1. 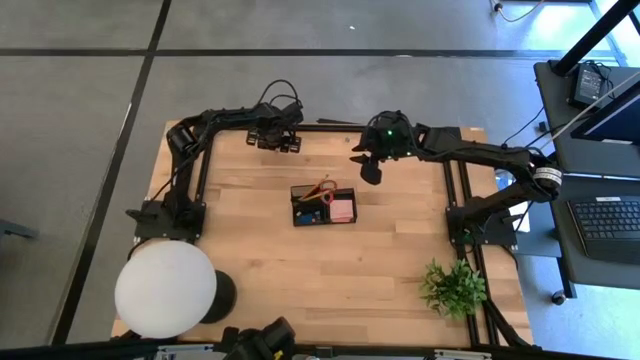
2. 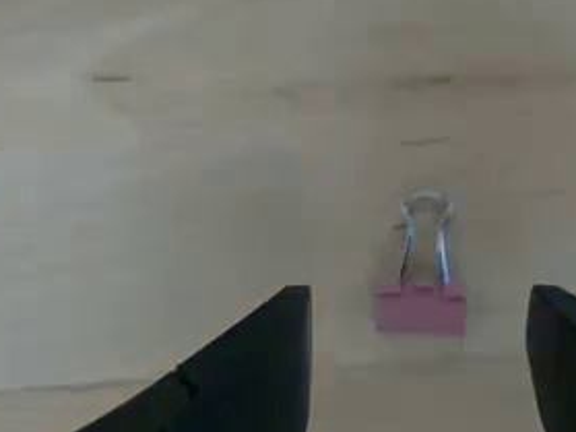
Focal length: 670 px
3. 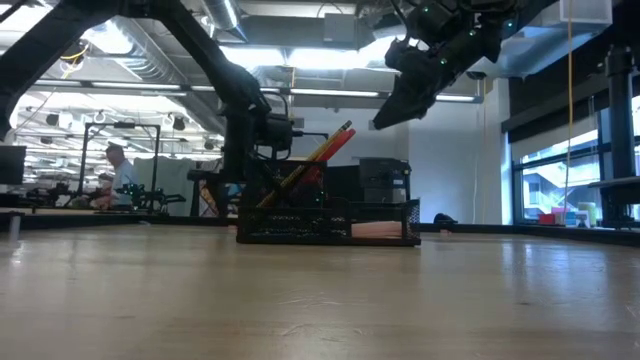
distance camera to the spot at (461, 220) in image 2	113 mm.
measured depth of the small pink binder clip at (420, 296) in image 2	117 mm.
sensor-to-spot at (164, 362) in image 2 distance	129 mm.
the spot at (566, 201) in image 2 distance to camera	110 mm.
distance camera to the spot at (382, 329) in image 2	120 mm.
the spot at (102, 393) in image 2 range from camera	132 mm.
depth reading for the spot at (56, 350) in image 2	132 mm.
